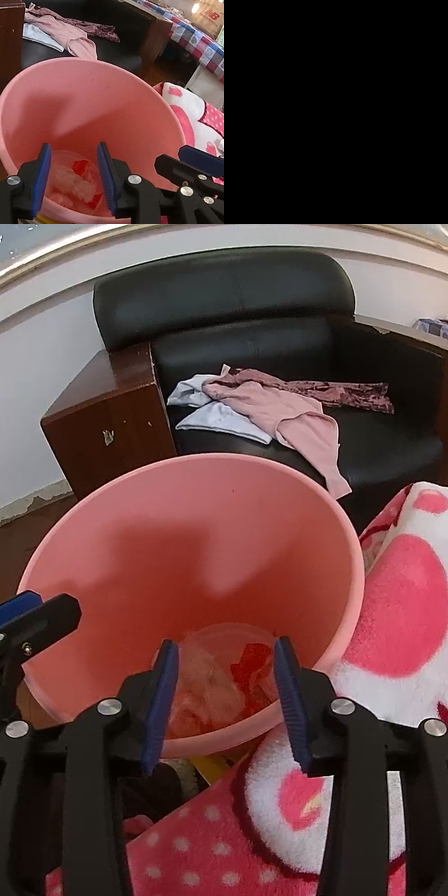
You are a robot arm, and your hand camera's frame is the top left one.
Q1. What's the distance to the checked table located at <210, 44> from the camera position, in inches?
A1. Estimated at 42.8 inches.

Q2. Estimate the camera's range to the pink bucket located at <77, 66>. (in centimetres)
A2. It's about 24.5 centimetres away.

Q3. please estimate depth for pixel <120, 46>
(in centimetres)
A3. It's roughly 73.8 centimetres from the lens.

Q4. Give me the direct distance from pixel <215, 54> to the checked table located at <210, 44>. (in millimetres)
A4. roughly 84 millimetres

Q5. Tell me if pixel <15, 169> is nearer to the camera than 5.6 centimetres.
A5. Nope.

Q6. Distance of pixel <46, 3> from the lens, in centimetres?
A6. Close to 69.6 centimetres.

